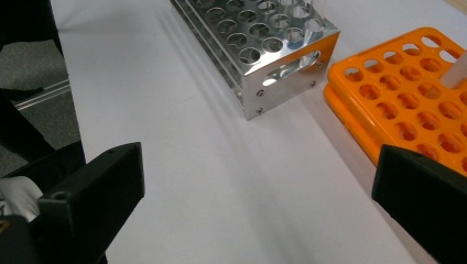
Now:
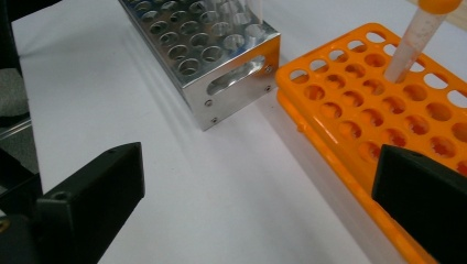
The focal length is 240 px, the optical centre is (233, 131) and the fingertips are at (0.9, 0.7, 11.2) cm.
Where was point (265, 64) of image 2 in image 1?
[319, 59]
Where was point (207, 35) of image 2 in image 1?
[266, 26]
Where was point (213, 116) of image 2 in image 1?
[260, 106]
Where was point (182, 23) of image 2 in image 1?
[239, 11]
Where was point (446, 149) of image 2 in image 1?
out of view
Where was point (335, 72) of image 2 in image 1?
[390, 73]
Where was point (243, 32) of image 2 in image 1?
[303, 26]
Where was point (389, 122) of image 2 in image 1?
[445, 127]
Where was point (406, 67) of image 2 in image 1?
[465, 75]
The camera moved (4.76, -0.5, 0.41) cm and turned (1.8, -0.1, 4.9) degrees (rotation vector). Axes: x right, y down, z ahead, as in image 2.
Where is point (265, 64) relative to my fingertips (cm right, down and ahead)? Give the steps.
Same point in image 1: (319, 59)
Lens distortion: small
Without the rotation = (319, 59) rotated by (-1.8, 0.1, -4.9) degrees = (313, 60)
Shift in x = 313 - 265 = 48 px
Pixels from centre = 313 - 233 = 80 px
Depth = (focal length * move right - pixels from centre * move ahead) / shift = (240 * 4.76 - 80 * 0.41) / 48 = (1142.4 - 32.8) / 48 = 1109.6 / 48 = 23.1 cm
Right of the camera = (x - centre x) * depth / focal length = (265 - 233) * 23.1 / 240 = 3.1 cm
Down from the camera = (y - centre y) * depth / focal length = (64 - 131) * 23.1 / 240 = -6.4 cm
Offset = (right, down, depth) - fingertips = (3.1, -6.4, 23.1) - (0.9, 0.7, 11.2) = (2.2, -7.1, 11.9) cm
If I closed now, would that point be between the fingertips? no
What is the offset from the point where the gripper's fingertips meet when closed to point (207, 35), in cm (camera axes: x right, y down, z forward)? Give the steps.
Same point in image 1: (266, 26)
Lens distortion: small
Without the rotation = (266, 26) rotated by (-1.8, 0.1, -4.9) degrees = (257, 32)
Shift in x = 257 - 207 = 50 px
Pixels from centre = 257 - 233 = 24 px
Depth = (focal length * move right - pixels from centre * move ahead) / shift = (240 * 4.76 - 24 * 0.41) / 50 = (1142.4 - 9.84) / 50 = 1132.56 / 50 = 22.7 cm
Right of the camera = (x - centre x) * depth / focal length = (207 - 233) * 22.7 / 240 = -2.5 cm
Down from the camera = (y - centre y) * depth / focal length = (35 - 131) * 22.7 / 240 = -9.1 cm
Offset = (right, down, depth) - fingertips = (-2.5, -9.1, 22.7) - (0.9, 0.7, 11.2) = (-3.4, -9.8, 11.5) cm
If I closed now, would that point be between the fingertips? no
